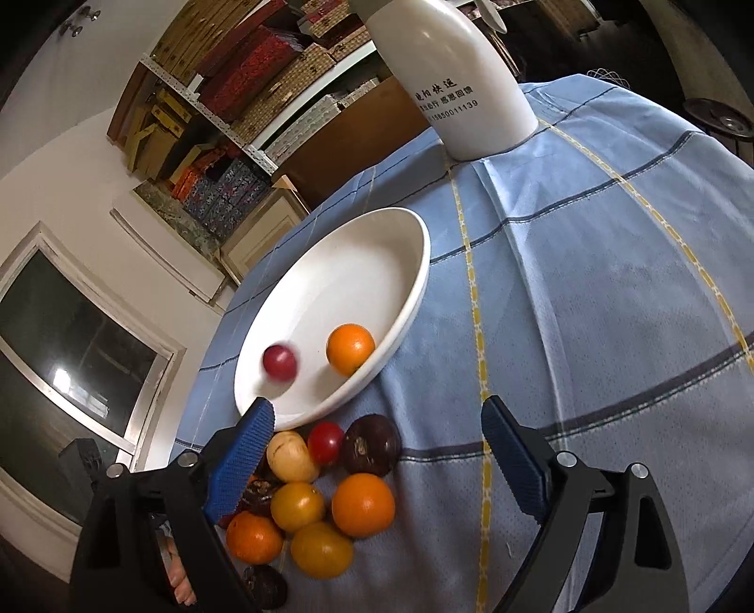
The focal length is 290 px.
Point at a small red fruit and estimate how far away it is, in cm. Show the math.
Pixel: (280, 361)
Edges: (280, 343), (280, 383)
Apparent size = 383 - 343 = 40 px
True size ~ 3.8 cm
Distance from the camera = focal length * true size / apparent size = 290 * 3.8 / 40 = 27.6 cm
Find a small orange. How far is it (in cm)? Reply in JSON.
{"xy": [350, 349], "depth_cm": 19.3}
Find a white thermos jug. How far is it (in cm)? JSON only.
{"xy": [452, 79], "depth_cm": 23.1}
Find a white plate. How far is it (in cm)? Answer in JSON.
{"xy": [357, 263], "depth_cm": 32.7}
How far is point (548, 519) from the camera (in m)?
0.047
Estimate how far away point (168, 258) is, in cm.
123.0
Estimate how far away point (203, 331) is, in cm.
133.1
